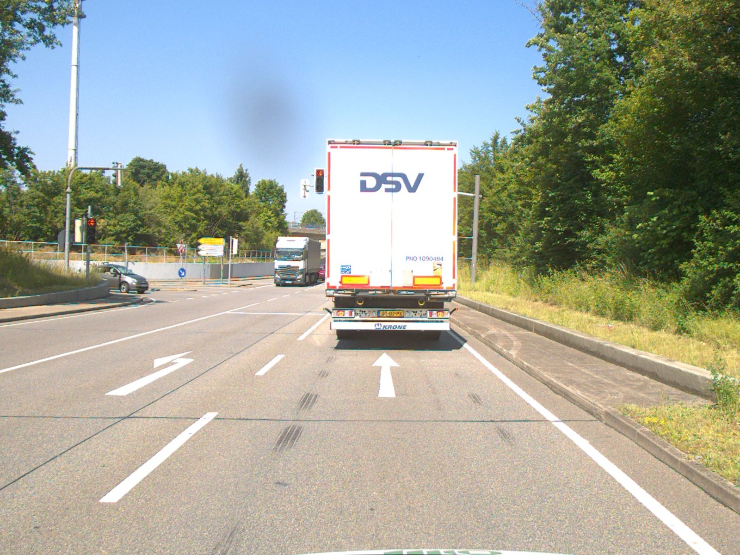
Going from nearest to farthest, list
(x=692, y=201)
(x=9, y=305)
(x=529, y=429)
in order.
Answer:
1. (x=529, y=429)
2. (x=692, y=201)
3. (x=9, y=305)

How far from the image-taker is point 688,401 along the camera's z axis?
8310 mm

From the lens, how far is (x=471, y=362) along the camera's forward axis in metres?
13.2

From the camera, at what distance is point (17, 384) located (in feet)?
33.2

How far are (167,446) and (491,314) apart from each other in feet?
64.2

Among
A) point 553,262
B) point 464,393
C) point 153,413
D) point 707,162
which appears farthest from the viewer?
point 553,262

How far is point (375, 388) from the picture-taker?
33.1 ft

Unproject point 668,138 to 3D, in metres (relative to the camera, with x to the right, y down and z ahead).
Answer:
(7.29, -3.24, 17.94)

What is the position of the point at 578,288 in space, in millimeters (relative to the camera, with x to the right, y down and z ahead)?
(6349, 328, 22448)

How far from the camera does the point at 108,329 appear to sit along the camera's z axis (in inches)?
778

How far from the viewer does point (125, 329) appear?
19.9 metres

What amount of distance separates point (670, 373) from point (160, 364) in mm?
7967

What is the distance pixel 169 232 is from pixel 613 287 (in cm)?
5849

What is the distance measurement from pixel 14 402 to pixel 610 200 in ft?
60.5

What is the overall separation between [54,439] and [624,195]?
2002 centimetres

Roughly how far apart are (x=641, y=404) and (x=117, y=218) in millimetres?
65758

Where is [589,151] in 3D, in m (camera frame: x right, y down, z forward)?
(7.27, -4.00, 24.43)

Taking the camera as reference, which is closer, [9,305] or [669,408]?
[669,408]

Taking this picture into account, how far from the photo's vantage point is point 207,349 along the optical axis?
1491cm

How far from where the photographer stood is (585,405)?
28.0ft

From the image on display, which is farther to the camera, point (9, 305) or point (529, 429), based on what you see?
point (9, 305)

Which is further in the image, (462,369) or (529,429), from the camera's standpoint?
(462,369)

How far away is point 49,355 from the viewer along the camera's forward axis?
13563mm
